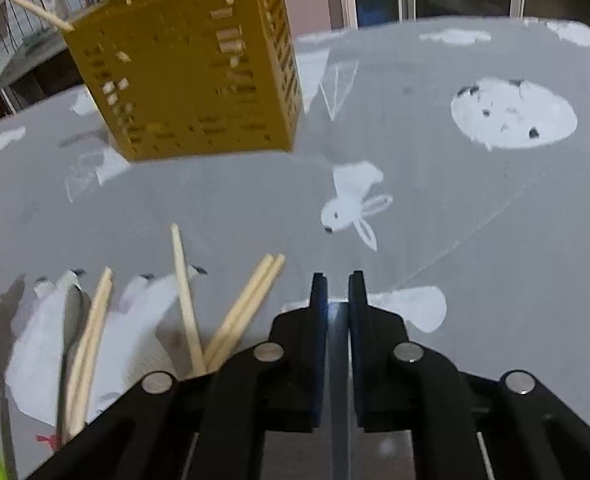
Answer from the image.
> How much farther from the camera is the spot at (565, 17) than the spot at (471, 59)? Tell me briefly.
Depth difference is 45.1 cm.
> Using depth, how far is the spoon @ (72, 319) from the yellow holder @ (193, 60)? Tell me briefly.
The distance is about 18.3 cm.
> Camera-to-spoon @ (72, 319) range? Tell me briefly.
Estimated at 19.9 cm.
